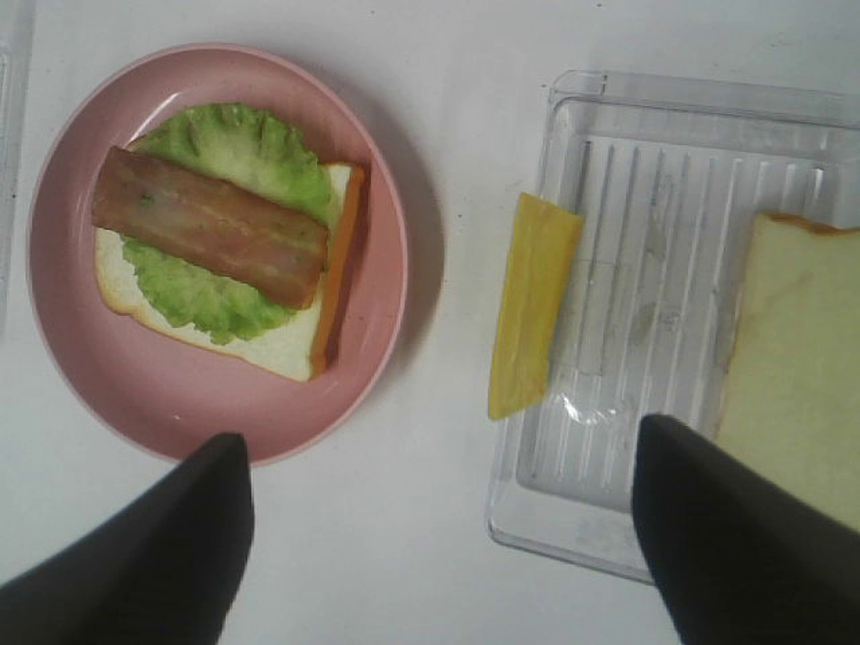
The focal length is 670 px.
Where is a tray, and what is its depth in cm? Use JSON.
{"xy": [667, 161], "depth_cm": 31.5}
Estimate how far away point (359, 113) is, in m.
0.348
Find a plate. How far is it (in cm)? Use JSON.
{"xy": [165, 393], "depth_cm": 36.7}
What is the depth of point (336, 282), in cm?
33.4
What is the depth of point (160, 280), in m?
0.343
